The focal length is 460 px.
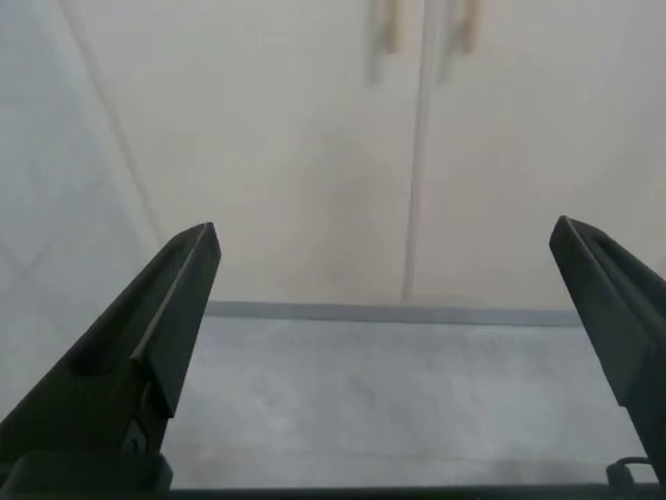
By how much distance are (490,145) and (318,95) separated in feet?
0.77

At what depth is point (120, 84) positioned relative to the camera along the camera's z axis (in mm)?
572

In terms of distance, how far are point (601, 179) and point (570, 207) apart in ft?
0.19

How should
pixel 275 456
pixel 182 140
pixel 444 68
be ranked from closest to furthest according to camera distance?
1. pixel 444 68
2. pixel 182 140
3. pixel 275 456

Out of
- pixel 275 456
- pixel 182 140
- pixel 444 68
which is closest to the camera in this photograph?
pixel 444 68

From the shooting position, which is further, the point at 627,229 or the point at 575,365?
the point at 575,365

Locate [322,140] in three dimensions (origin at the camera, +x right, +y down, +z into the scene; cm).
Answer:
(-1.3, -14.5, 60.1)

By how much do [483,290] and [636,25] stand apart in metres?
0.44

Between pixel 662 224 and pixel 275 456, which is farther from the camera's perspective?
pixel 275 456

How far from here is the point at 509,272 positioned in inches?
28.85

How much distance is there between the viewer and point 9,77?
48.6cm

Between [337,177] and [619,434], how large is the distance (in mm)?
647

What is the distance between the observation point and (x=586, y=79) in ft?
1.69

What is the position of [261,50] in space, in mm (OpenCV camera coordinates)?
(-83, -233, 529)

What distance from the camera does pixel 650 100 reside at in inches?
20.62

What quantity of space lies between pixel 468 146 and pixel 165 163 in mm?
421

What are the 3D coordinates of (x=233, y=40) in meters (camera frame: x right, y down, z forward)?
(-0.114, -0.242, 0.524)

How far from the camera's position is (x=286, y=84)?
1.812 feet

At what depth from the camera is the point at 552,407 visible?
76.6 cm

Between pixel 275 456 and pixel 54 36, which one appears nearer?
pixel 54 36

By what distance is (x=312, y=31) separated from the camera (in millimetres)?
509

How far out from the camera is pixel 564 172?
0.60 m

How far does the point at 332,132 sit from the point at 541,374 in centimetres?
59.0
